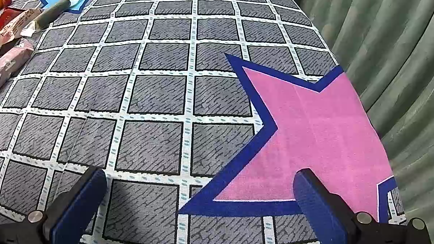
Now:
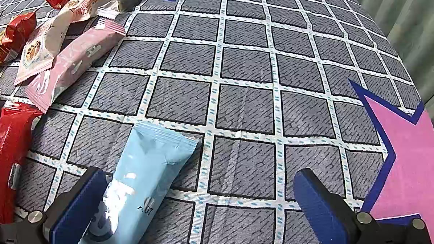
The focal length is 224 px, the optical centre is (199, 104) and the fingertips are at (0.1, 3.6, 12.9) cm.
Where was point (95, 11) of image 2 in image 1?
[20, 32]
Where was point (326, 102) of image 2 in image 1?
[185, 79]
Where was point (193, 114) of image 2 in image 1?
[62, 102]
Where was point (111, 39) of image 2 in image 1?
[24, 54]
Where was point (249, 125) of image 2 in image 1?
[100, 105]
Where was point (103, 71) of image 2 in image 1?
[16, 79]
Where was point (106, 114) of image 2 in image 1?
[11, 109]
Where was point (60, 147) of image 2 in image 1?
out of view
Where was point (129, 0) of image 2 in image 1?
[45, 19]
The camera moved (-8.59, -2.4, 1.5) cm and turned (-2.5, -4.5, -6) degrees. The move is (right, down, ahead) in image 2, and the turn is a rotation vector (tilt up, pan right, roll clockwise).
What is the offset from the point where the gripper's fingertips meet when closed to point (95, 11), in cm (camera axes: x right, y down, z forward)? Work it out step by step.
Match in image 1: (20, 32)
Lens distortion: too large to triangulate
Depth by eye ≈ 19.1 cm
Right of the camera ≈ -10.3 cm
Down from the camera ≈ -9.3 cm
From the fingertips = (right, down, depth) - fingertips = (-10.3, -9.3, 19.1) - (0.1, 3.6, 12.9) = (-10.4, -12.9, 6.2) cm
Between the fingers? no
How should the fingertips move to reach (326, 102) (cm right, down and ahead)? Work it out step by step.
Match in image 1: (185, 79)
Lens distortion: too large to triangulate
Depth by eye ≈ 14.2 cm
Right of the camera ≈ 9.1 cm
Down from the camera ≈ -0.1 cm
From the fingertips = (right, down, depth) - fingertips = (9.1, -0.1, 14.2) - (0.1, 3.6, 12.9) = (9.0, -3.7, 1.3) cm
Between the fingers? no
